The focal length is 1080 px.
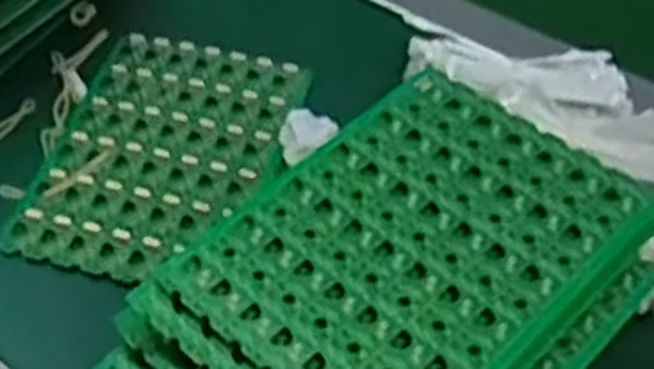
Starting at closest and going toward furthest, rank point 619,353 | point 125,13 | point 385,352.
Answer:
point 385,352 < point 619,353 < point 125,13

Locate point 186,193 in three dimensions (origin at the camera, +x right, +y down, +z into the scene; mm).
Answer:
(-73, 5, 558)

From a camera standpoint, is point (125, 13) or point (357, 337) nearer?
point (357, 337)

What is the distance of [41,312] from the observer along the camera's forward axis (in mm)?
504

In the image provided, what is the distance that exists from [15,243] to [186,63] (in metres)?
0.16

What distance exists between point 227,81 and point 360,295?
22.9cm

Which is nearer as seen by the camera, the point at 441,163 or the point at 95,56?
the point at 441,163

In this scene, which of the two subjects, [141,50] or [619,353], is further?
[141,50]

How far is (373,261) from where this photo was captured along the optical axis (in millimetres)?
441

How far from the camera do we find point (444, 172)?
0.48 meters

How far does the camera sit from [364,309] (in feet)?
1.40

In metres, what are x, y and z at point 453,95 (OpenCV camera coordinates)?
(0.058, -0.042, 0.519)

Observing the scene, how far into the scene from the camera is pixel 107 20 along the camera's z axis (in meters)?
0.70

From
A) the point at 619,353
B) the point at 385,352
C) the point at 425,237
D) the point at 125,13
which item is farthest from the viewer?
the point at 125,13

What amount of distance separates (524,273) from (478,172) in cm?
5.6

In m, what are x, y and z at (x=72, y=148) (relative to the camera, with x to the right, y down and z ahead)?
(-0.138, -0.019, 0.570)

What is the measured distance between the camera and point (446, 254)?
45.0cm

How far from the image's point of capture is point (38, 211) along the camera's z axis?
1.762 feet

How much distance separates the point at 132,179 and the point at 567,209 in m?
0.22

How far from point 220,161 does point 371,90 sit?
0.13 m

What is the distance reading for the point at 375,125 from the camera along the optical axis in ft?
1.63

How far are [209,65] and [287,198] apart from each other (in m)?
0.20

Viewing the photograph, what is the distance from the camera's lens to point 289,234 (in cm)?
44.6
